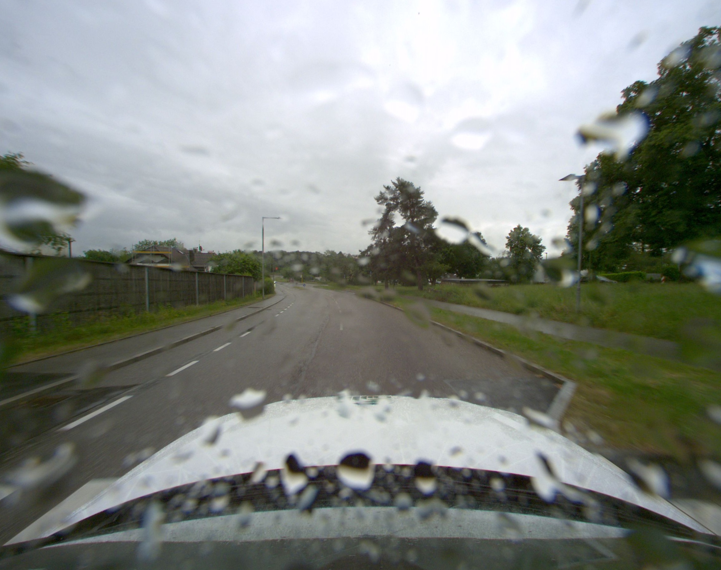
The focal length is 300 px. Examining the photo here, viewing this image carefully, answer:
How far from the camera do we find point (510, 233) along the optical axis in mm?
47433

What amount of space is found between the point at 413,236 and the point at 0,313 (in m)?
34.3

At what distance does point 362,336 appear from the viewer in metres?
8.82

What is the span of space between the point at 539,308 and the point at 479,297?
5.41 m

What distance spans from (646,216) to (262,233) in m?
29.7

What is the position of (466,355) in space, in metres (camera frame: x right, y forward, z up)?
(2.19, 6.19, -1.45)

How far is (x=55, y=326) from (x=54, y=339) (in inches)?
54.6

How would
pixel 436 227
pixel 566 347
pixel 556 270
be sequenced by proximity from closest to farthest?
pixel 566 347 < pixel 436 227 < pixel 556 270

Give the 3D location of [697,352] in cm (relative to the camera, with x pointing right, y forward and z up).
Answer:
(684, 602, -135)

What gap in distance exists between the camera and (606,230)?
22.7 meters

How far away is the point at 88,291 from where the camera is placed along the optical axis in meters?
9.72

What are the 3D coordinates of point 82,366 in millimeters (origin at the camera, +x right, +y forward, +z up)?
(-5262, 5744, -1531)

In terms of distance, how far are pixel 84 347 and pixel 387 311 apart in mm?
12068

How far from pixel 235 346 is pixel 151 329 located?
4.10 m

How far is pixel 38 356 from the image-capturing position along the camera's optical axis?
20.4 ft

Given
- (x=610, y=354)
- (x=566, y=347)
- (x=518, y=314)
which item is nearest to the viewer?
(x=610, y=354)

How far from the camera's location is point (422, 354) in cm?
650

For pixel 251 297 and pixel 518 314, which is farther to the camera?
pixel 251 297

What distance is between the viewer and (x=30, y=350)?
6.84 m

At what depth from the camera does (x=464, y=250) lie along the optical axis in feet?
147

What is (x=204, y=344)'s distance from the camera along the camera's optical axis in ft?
27.8

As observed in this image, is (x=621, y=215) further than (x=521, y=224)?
No

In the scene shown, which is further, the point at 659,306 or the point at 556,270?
the point at 556,270
